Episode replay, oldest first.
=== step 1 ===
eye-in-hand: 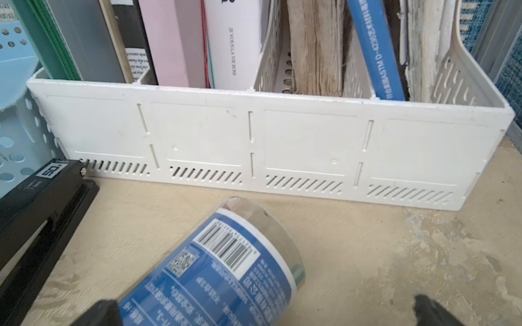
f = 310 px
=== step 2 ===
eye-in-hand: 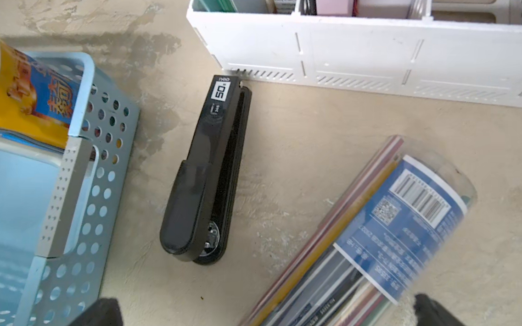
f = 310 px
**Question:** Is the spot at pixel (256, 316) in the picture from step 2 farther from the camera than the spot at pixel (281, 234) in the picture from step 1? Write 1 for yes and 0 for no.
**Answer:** 1

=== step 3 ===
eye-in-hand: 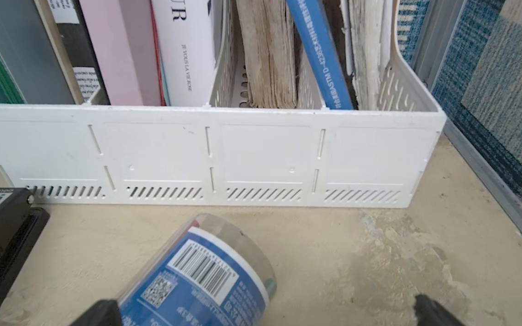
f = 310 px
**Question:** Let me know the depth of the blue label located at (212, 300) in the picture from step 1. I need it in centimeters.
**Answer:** 13.9

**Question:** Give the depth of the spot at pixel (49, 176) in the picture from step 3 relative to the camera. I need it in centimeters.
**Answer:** 24.6

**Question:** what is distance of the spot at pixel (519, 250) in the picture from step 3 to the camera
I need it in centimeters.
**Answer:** 24.0

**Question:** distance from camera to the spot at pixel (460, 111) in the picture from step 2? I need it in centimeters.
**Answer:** 25.0

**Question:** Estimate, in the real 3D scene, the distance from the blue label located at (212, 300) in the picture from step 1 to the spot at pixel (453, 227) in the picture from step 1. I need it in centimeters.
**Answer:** 19.5

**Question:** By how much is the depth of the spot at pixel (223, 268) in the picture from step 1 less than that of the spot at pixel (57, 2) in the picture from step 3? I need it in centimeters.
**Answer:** 7.8

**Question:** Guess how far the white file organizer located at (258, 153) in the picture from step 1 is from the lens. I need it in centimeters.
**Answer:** 23.5

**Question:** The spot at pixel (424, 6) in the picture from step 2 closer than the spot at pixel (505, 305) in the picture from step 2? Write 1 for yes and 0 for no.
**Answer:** 1

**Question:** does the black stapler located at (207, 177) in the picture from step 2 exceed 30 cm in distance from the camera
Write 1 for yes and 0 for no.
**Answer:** 0

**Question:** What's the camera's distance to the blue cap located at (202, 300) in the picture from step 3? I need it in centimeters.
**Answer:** 14.6

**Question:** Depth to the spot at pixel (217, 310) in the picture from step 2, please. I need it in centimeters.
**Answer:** 26.3

